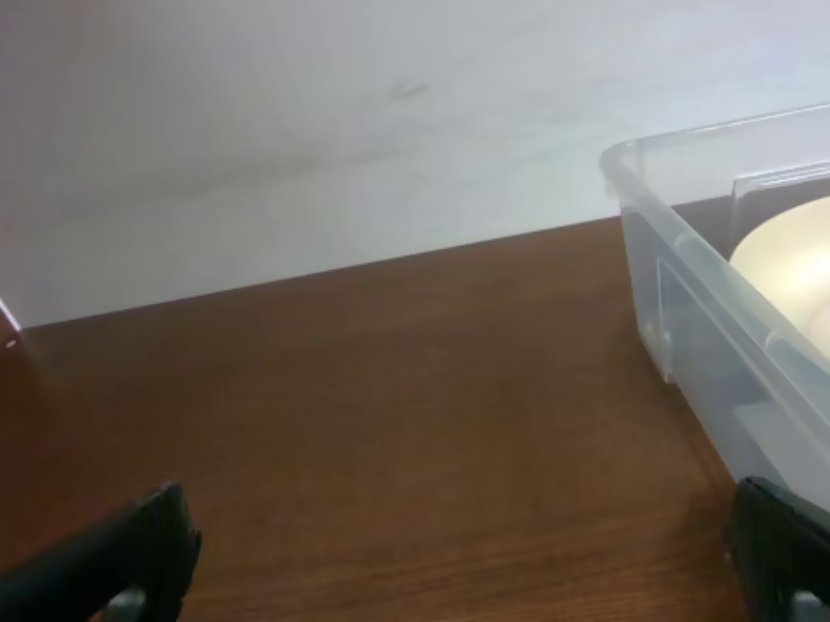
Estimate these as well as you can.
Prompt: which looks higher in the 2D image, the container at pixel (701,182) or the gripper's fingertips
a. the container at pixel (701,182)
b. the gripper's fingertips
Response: a

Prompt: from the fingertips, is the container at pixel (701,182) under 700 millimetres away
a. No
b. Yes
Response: b

